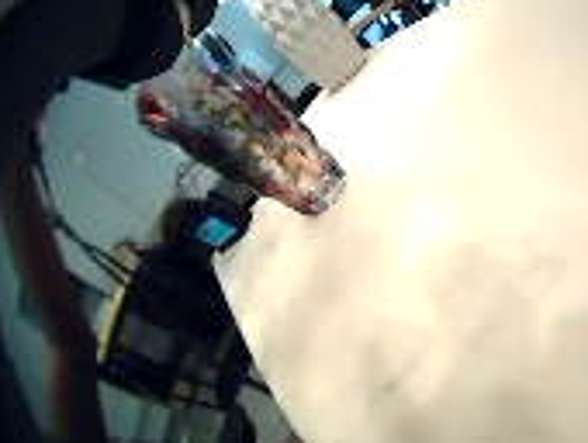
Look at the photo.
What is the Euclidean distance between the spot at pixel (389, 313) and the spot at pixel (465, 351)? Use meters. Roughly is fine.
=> 0.04 meters
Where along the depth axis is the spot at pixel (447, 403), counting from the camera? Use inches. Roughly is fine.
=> 3 inches
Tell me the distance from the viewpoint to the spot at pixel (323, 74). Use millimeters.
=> 492 millimeters
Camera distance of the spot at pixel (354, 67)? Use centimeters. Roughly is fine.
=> 49 centimeters
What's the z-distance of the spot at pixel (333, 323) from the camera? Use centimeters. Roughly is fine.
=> 15 centimeters
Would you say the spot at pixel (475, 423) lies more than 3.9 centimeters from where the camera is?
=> yep
